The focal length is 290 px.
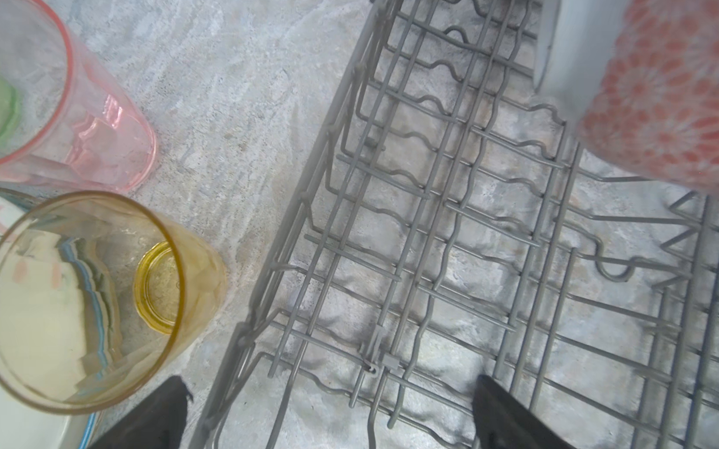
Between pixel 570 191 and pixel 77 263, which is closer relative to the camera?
pixel 77 263

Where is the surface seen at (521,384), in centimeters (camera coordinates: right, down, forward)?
(11.1, 10.4, 21.7)

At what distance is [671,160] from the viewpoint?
9.2 cm

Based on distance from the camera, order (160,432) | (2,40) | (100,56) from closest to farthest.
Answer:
1. (160,432)
2. (2,40)
3. (100,56)

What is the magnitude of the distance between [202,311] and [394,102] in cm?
18.7

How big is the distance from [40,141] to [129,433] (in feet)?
0.416

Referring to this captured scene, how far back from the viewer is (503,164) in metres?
0.236

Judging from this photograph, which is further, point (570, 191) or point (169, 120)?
point (570, 191)

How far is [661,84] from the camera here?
0.084 m

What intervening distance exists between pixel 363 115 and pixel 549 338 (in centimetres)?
20.0

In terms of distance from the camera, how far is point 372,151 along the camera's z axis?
223 millimetres

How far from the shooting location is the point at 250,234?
0.206 m

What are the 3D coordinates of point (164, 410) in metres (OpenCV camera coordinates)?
(-0.054, 0.048, 0.076)

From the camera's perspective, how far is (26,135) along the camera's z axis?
19.3cm

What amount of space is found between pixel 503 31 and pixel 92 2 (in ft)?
1.079

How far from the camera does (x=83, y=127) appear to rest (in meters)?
0.129

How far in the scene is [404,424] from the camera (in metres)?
0.204

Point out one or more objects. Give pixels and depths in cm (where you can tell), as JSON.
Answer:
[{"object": "pink tumbler", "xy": [22, 86], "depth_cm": 19.7}, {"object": "yellow tumbler", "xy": [85, 300], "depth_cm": 15.2}, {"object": "pink bowl", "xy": [679, 91]}]
